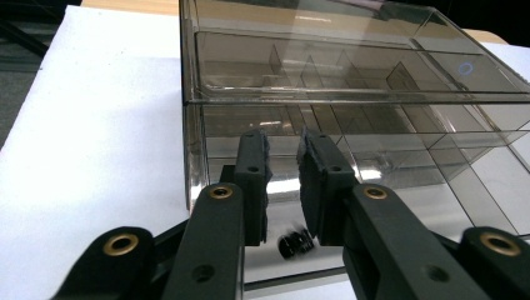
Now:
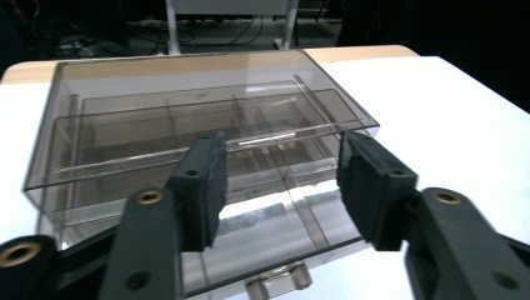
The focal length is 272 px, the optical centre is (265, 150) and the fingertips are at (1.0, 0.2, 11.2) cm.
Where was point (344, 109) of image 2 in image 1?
[494, 78]
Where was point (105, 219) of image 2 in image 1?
[230, 158]
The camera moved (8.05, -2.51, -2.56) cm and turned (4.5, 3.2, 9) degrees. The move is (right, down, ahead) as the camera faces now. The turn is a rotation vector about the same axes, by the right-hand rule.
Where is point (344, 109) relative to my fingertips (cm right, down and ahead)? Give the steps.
Same point in image 1: (494, 78)
Lens distortion: small
Without the rotation = (494, 78) rotated by (-4.5, -3.2, -9) degrees = (453, 72)
Shift in x = 453 − 344 = 109 px
Pixels from centre = 453 − 265 = 188 px
Depth = (focal length × move right − pixels from centre × move ahead) / shift = (272 × 8.05 − 188 × (-2.56)) / 109 = (2189.6 − (-481.28)) / 109 = 2670.88 / 109 = 24.5 cm
Right of the camera = (x − centre x) × depth / focal length = (344 − 265) × 24.5 / 272 = 7.1 cm
Down from the camera = (y − centre y) × depth / focal length = (109 − 150) × 24.5 / 272 = -3.7 cm
From the fingertips = (right, down, depth) − fingertips = (7.1, -3.7, 24.5) − (1.0, 0.2, 11.2) = (6.1, -3.9, 13.3) cm
Between the fingers? no
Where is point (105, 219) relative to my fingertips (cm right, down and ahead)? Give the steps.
Same point in image 1: (230, 158)
Lens distortion: small
Without the rotation = (230, 158) rotated by (-4.5, -3.2, -9) degrees = (218, 186)
Shift in x = 218 − 105 = 113 px
Pixels from centre = 218 − 265 = -47 px
Depth = (focal length × move right − pixels from centre × move ahead) / shift = (272 × 8.05 − (-47) × (-2.56)) / 113 = (2189.6 − 120.32) / 113 = 2069.28 / 113 = 18.3 cm
Right of the camera = (x − centre x) × depth / focal length = (105 − 265) × 18.3 / 272 = -10.8 cm
Down from the camera = (y − centre y) × depth / focal length = (219 − 150) × 18.3 / 272 = 4.6 cm
From the fingertips = (right, down, depth) − fingertips = (-10.8, 4.6, 18.3) − (1.0, 0.2, 11.2) = (-11.8, 4.4, 7.1) cm
Between the fingers? no
